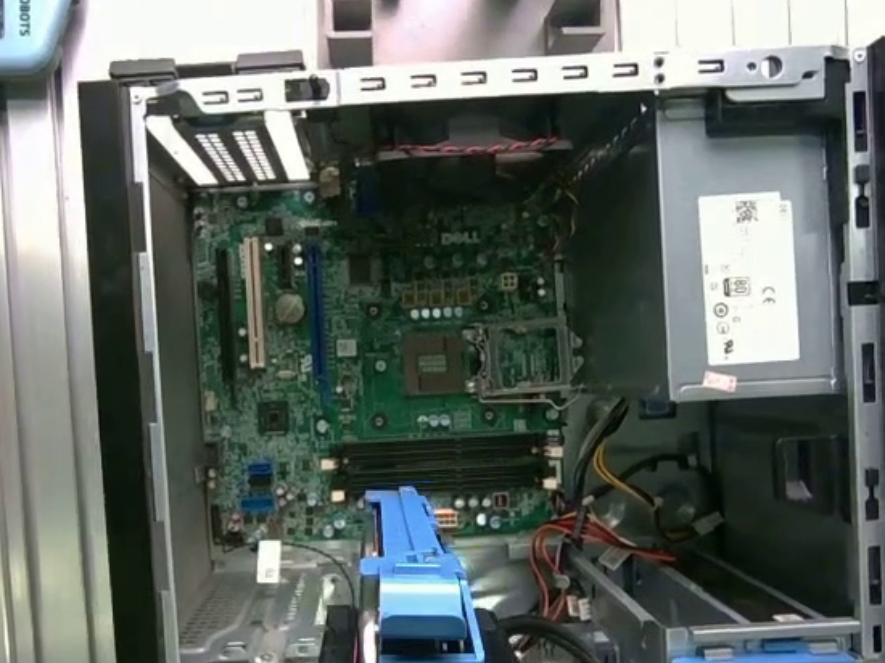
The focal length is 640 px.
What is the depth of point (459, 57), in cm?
44.0
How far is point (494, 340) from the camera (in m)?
0.425
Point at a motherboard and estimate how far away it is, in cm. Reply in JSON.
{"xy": [390, 348], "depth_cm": 43.2}
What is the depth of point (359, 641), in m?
0.132
